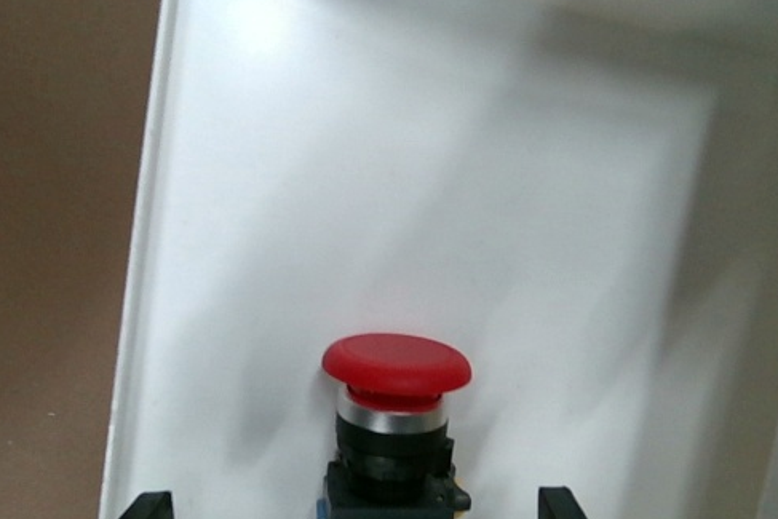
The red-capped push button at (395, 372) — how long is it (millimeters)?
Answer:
It's about 36 mm long.
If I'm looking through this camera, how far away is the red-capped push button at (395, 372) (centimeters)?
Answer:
Close to 14.8 cm.
